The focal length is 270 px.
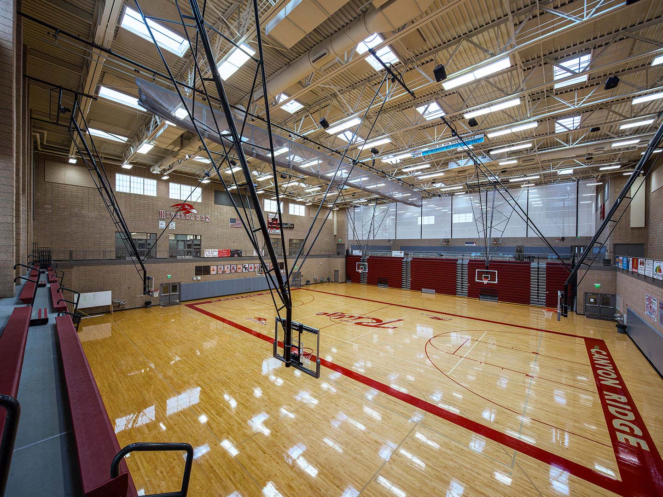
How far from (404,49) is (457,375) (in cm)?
900

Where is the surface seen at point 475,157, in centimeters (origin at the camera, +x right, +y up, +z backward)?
(711, 448, -1320)

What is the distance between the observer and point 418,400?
20.8ft

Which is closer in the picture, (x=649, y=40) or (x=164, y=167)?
(x=649, y=40)

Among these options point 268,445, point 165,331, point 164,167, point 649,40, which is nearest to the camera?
point 268,445

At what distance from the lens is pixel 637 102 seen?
26.3ft

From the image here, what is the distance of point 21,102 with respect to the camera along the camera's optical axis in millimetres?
6781

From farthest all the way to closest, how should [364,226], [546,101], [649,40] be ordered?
[364,226] > [546,101] > [649,40]

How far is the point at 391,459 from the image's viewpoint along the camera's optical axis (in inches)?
180

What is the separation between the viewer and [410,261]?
77.4 feet

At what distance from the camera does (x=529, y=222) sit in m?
19.5

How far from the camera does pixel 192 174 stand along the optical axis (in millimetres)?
18609

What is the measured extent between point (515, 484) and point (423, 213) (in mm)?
21686

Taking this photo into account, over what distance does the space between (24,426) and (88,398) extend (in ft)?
1.17

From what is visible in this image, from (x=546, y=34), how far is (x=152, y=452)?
1175cm

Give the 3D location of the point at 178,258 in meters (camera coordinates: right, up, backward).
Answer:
(-9.91, -0.67, -17.34)

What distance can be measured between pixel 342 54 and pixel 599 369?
11.7 m

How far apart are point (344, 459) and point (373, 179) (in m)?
13.4

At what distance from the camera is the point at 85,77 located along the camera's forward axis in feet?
25.8

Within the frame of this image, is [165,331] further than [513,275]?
No

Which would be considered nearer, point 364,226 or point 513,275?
point 513,275

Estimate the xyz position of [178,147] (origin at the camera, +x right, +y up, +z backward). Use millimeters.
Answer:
(-7244, 4760, -12680)

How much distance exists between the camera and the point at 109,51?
191 inches
